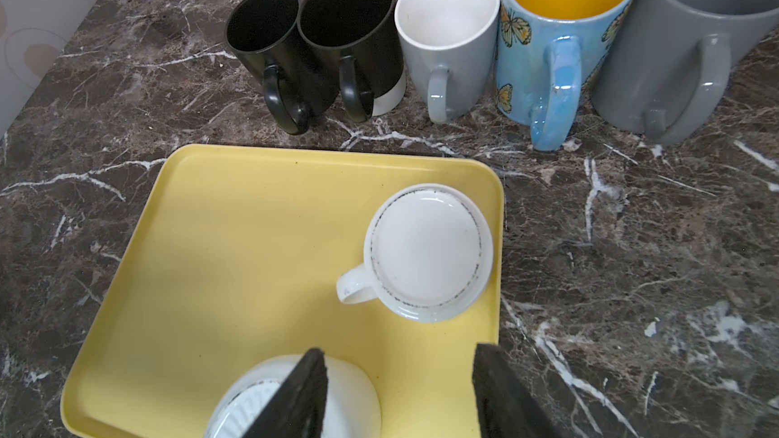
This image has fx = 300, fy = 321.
> In the OpenGL convention, where the camera looks down the negative z axis, which object has a z value nearer to zero, the black mug at (300, 85) or the white mug at (429, 249)?
the white mug
> In the camera's view, should the gripper head left or right to get from the handle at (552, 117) to the white mug at (429, 249)?
left
> Does the black mug at (300, 85) fall short of being as far from the camera as the handle?
no
> If you walked around to the far side and faced the camera, would the black mug at (300, 85) be on your right or left relative to the handle?
right
> In a horizontally flipped copy of this photo, which side would the black mug at (300, 85) be on compared with the white mug at (429, 249), right or left?
right
